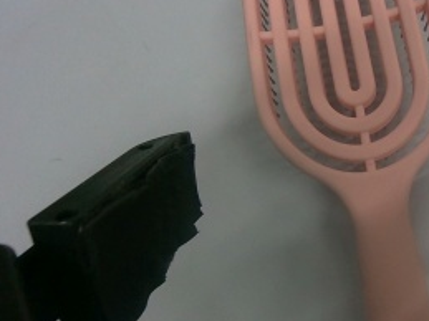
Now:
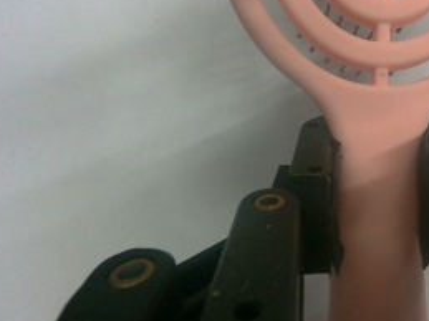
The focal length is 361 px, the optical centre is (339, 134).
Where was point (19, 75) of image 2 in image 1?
[109, 158]
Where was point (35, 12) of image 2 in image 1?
[119, 109]
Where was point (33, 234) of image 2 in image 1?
hidden
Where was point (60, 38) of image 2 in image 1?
[137, 126]
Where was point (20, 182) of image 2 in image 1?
hidden
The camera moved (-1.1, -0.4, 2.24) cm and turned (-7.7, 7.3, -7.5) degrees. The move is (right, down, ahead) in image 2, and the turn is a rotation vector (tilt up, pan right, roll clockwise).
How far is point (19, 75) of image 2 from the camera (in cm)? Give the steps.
Same point in image 1: (109, 158)
Lens distortion: too large to triangulate
Depth ≈ 13.3 cm
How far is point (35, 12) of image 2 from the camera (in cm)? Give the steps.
Same point in image 1: (119, 109)
Lens distortion: small
Without the rotation = (119, 109) rotated by (7.7, -7.3, 7.5) degrees = (53, 19)
Disparity in x = 53 - 35 = 18 px
Pixels from centre = 53 - 339 = -286 px
Depth = (focal length × move right - pixels from centre × move ahead) / disparity = (361 × (-1.1) - (-286) × 2.24) / 18 = (-397.1 - (-640.64)) / 18 = 243.54 / 18 = 13.5 cm
